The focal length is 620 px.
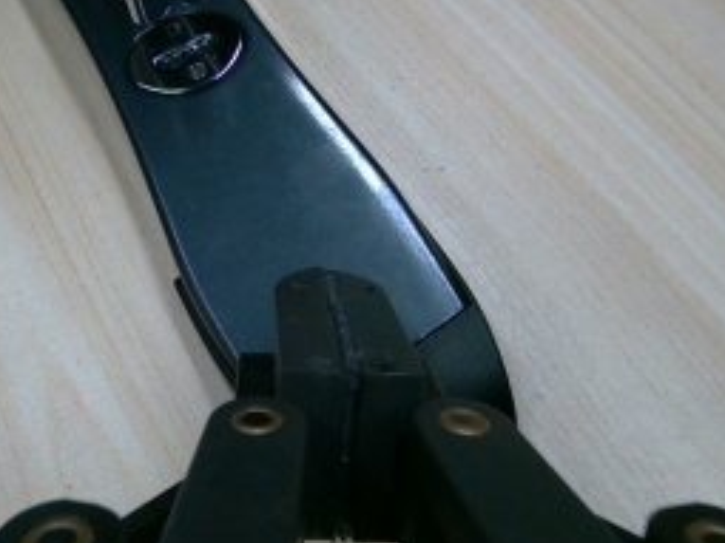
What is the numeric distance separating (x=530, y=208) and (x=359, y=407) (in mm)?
85

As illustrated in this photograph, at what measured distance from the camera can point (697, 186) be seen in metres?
0.15

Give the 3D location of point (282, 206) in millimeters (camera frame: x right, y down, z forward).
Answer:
(-16, -13, 123)

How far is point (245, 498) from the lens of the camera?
0.06 meters

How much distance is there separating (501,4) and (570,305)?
8.5cm

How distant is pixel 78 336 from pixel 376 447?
8.1 centimetres

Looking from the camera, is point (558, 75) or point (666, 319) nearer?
point (666, 319)

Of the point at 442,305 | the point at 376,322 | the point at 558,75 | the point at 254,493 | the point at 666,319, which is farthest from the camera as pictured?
the point at 558,75

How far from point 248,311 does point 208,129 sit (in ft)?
0.15

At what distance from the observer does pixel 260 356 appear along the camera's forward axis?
8.5 cm

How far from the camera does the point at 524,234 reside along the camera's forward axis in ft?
0.47

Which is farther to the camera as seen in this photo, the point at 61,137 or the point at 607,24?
the point at 607,24

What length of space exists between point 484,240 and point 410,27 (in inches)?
2.49

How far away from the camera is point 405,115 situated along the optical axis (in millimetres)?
155

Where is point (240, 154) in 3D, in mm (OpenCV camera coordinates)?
(-26, -24, 127)

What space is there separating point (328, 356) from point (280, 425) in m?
0.01

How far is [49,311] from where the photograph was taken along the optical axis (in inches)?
5.06

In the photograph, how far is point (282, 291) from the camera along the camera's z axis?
100 millimetres

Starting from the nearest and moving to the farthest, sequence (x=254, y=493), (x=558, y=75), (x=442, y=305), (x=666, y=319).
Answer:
(x=254, y=493) → (x=442, y=305) → (x=666, y=319) → (x=558, y=75)

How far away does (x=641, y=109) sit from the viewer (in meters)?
0.16

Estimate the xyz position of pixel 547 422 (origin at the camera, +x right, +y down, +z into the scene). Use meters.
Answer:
(0.036, 0.030, 0.127)

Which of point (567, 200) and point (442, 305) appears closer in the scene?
point (442, 305)

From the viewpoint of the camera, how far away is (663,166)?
0.501ft
